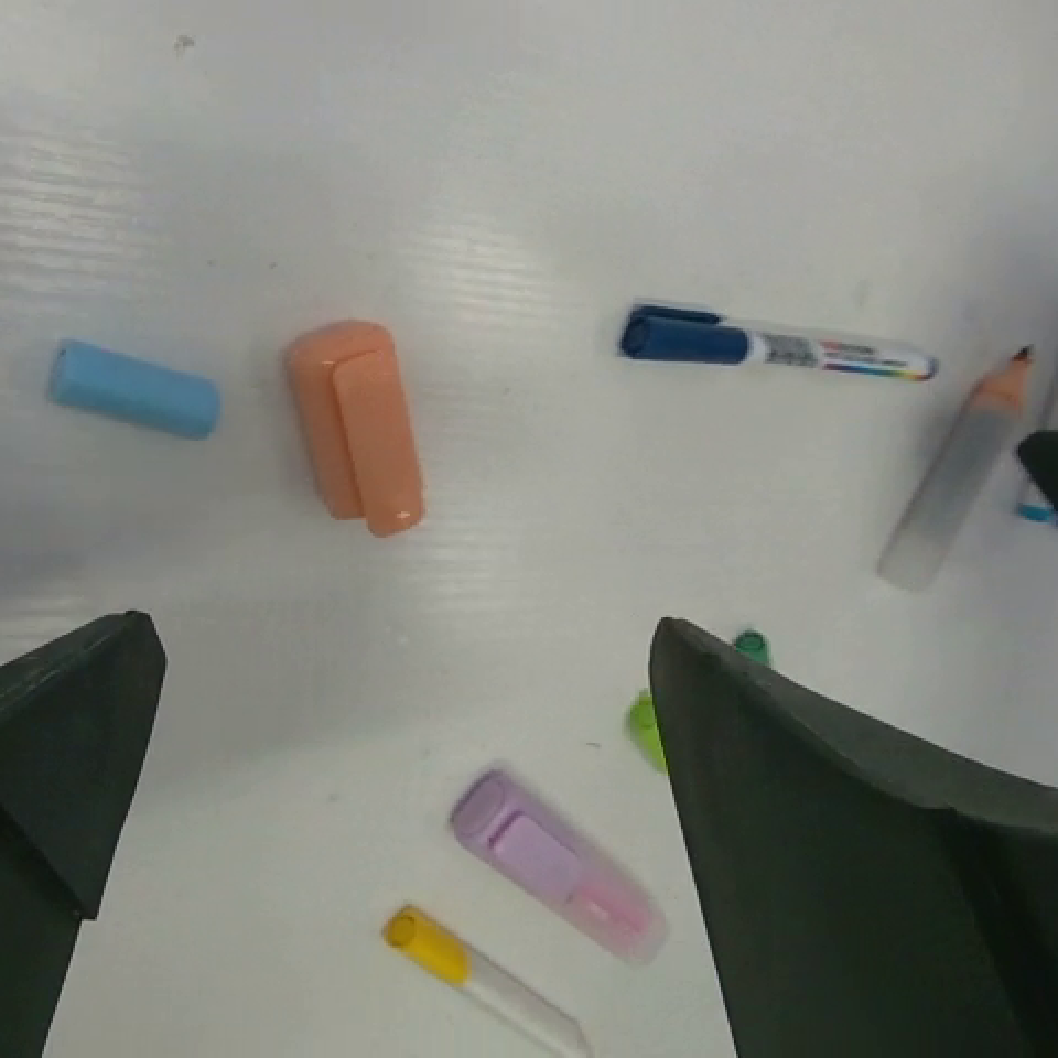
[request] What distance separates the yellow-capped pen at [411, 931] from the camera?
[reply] 25.1 cm
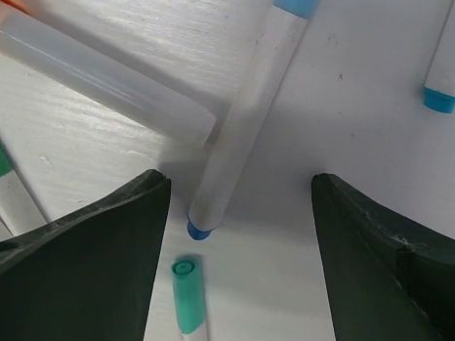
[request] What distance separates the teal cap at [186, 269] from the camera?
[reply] 16.4 cm
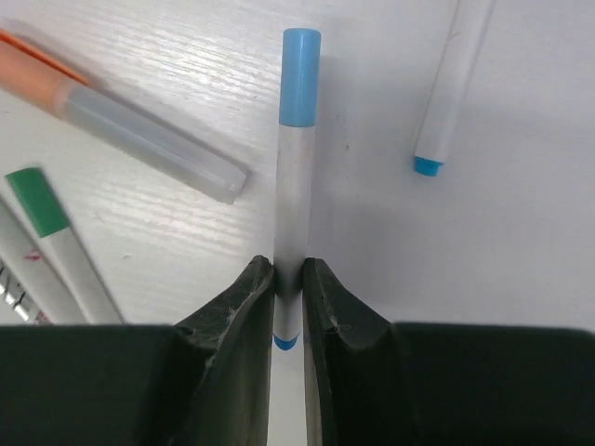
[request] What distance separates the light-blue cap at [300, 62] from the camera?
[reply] 11.4 cm
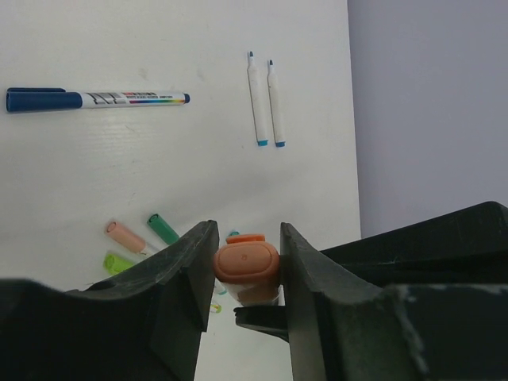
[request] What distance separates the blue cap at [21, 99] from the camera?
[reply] 18.0 cm
